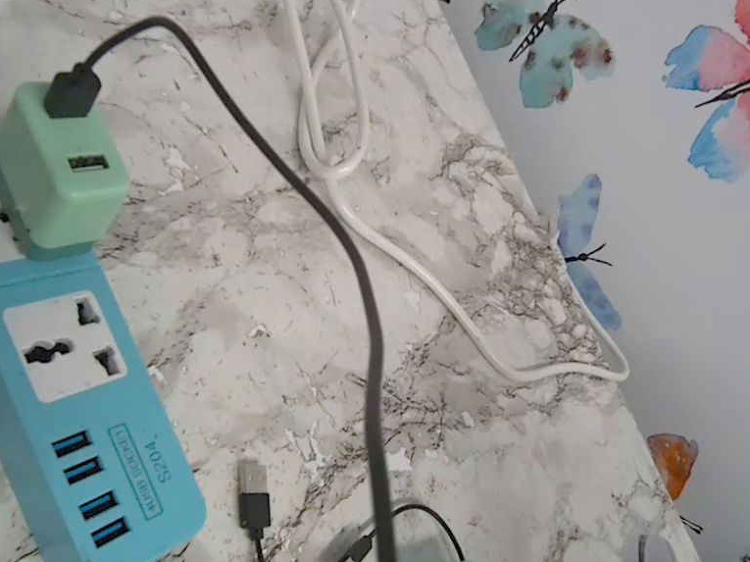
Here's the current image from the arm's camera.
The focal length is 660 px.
1. 0.019 metres of clearance, enough for the green adapter at (x=57, y=156)?
No.
2. So how far away from us is the blue power strip at (x=109, y=495) in this picture, in meters? Answer in a sentence.
In this image, the depth of the blue power strip at (x=109, y=495) is roughly 0.233 metres.
3. What depth would a depth sensor at the camera report for the green adapter at (x=57, y=156), in meters? Answer in a sentence.
The camera's distance to the green adapter at (x=57, y=156) comes out to 0.212 metres.
